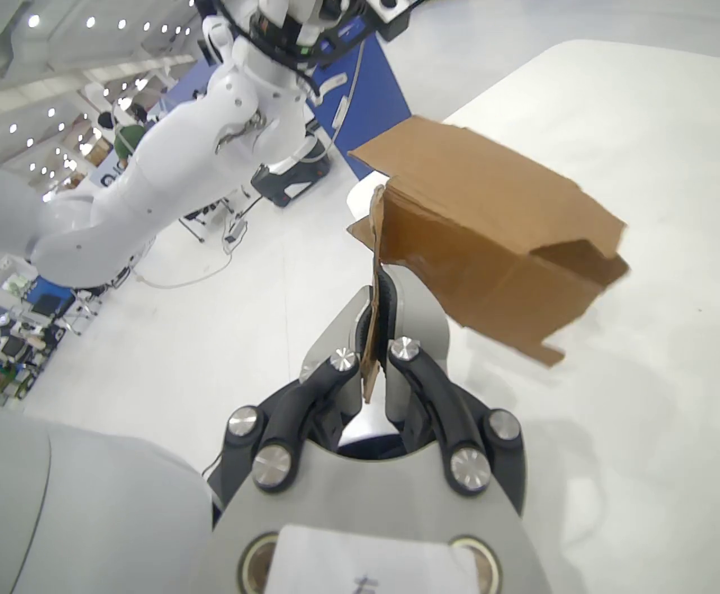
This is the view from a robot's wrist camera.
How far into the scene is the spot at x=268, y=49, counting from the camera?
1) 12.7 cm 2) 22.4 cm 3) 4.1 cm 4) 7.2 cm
2

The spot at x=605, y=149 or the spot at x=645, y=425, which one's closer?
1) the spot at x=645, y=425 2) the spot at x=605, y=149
1

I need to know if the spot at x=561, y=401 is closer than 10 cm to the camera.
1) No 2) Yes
1

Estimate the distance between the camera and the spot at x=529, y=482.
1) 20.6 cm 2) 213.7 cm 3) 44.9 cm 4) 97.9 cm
1

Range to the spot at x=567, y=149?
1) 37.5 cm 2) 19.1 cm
1

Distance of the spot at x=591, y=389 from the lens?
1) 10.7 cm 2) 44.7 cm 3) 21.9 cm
3

